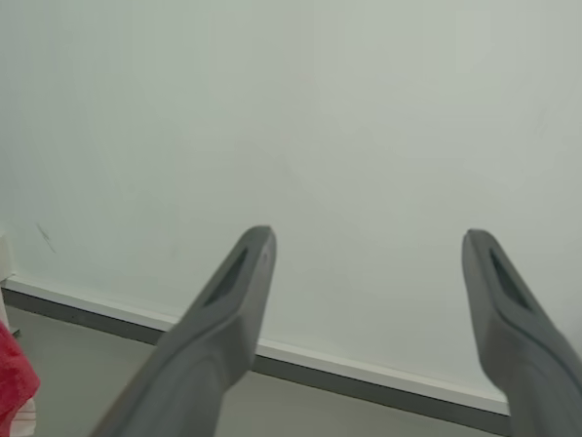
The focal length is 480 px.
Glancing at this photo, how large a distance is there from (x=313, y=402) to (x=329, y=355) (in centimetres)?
8.0

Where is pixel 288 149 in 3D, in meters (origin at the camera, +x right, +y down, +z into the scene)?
(-0.004, -0.095, 0.660)

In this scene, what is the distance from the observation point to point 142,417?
68mm

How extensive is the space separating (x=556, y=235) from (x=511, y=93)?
0.19 meters

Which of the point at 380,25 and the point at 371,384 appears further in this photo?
the point at 371,384

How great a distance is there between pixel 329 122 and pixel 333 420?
45.5cm

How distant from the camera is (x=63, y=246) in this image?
0.92 meters

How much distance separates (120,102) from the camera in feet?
2.46

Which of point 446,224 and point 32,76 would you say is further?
point 32,76

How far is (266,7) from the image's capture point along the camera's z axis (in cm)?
60.0

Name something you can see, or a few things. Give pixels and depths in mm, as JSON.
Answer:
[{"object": "white wall", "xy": [436, 19], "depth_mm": 518}]

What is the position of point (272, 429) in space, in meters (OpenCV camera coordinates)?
(-0.028, 0.317, 0.727)

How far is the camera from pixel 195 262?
0.81 meters

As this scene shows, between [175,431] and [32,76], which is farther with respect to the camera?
[32,76]

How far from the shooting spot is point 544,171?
52.5 centimetres

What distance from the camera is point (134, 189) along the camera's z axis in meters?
0.80

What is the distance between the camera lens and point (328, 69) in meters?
0.59

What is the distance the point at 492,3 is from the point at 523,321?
51.7cm
